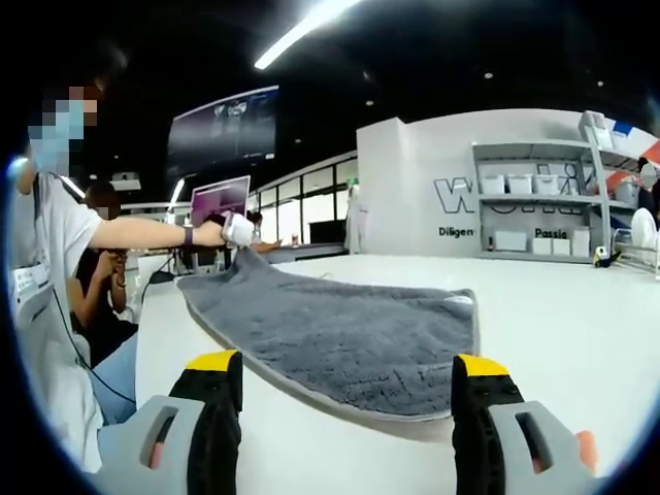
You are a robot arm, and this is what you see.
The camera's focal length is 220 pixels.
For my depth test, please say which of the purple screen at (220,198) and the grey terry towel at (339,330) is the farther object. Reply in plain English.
The purple screen is deeper.
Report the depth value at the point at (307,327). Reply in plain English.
About 0.247 m from the camera.
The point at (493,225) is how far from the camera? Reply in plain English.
2.157 m.
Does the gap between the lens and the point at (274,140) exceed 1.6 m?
no
